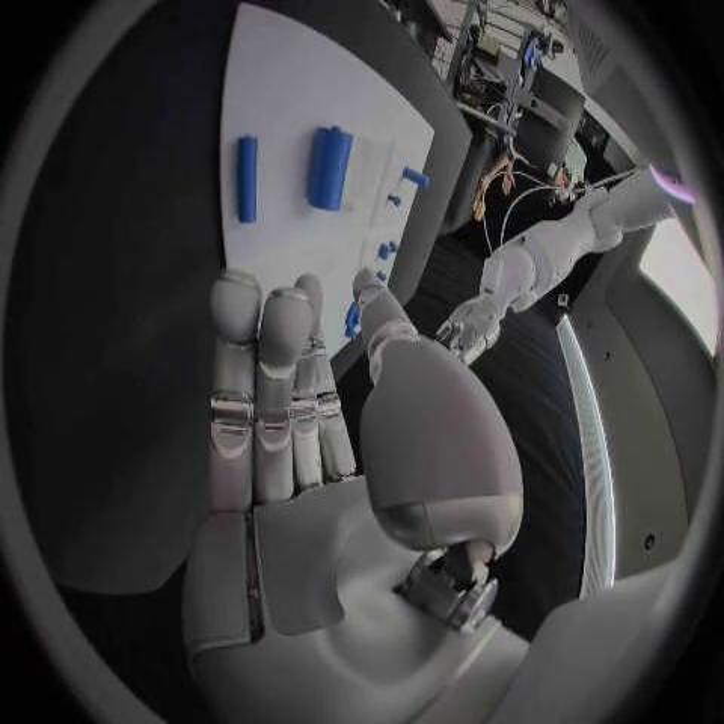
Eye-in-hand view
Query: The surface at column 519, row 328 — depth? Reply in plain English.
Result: In this image, the depth of the surface at column 519, row 328 is roughly 177.3 centimeters.
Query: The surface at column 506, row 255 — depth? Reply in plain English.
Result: In this image, the depth of the surface at column 506, row 255 is roughly 32.0 centimeters.
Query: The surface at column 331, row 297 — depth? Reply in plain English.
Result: In this image, the depth of the surface at column 331, row 297 is roughly 30.9 centimeters.
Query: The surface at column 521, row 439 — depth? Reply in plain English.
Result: In this image, the depth of the surface at column 521, row 439 is roughly 100.9 centimeters.
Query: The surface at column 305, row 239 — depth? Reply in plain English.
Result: In this image, the depth of the surface at column 305, row 239 is roughly 20.4 centimeters.
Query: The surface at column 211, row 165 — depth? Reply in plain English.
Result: In this image, the depth of the surface at column 211, row 165 is roughly 9.2 centimeters.
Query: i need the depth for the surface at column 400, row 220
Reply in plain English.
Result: The camera depth at the surface at column 400, row 220 is 36.9 centimeters.
